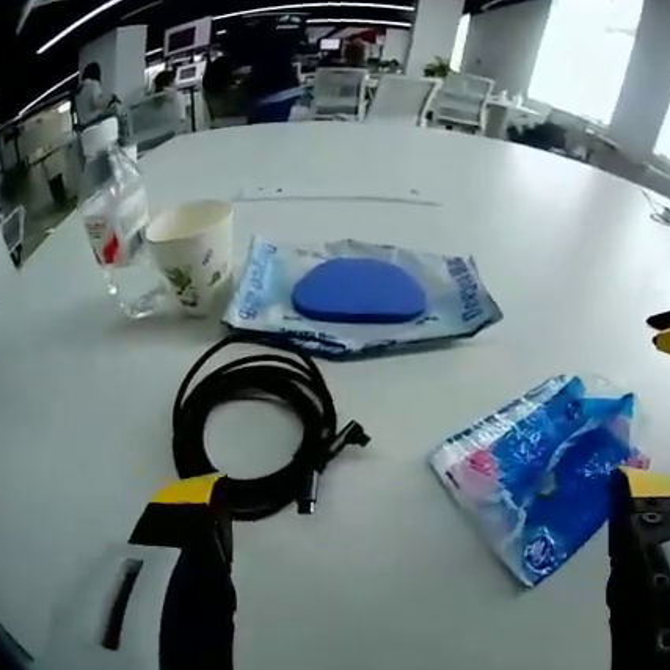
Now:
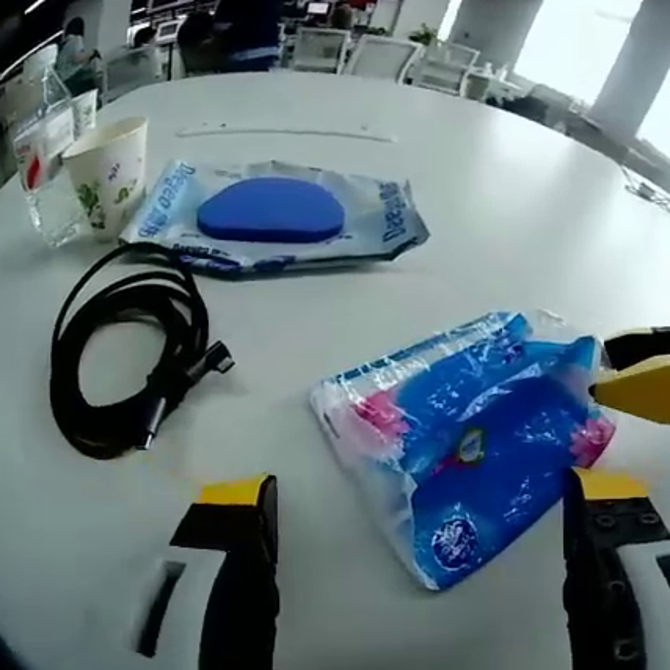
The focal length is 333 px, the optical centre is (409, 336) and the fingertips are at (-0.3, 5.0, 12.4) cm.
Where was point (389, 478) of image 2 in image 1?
[503, 513]
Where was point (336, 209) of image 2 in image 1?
[417, 289]
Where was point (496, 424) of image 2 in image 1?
[566, 466]
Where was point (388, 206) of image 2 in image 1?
[461, 285]
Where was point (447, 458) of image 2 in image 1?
[536, 496]
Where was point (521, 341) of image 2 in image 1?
[578, 398]
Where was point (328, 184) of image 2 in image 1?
[403, 263]
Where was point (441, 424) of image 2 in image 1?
[534, 474]
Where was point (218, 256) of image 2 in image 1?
[325, 339]
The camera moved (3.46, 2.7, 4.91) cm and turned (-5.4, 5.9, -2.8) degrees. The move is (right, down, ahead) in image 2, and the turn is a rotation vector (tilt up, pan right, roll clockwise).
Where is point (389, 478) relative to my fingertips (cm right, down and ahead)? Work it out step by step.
Same point in image 1: (503, 513)
Lens distortion: too large to triangulate
Depth ≈ 11.3 cm
Right of the camera ≈ -0.7 cm
Down from the camera ≈ 5.1 cm
From the fingertips = (right, down, depth) − fingertips = (-0.7, 5.1, 11.3) − (-0.3, 5.0, 12.4) = (-0.4, 0.1, -1.1) cm
If I closed now, would that point be between the fingertips? yes
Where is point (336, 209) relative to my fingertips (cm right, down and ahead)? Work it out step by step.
Same point in image 1: (417, 289)
Lens distortion: too large to triangulate
Depth ≈ 22.6 cm
Right of the camera ≈ -5.3 cm
Down from the camera ≈ -9.3 cm
From the fingertips = (right, down, depth) − fingertips = (-5.3, -9.3, 22.6) − (-0.3, 5.0, 12.4) = (-5.0, -14.3, 10.2) cm
If I closed now, would that point be between the fingertips? no
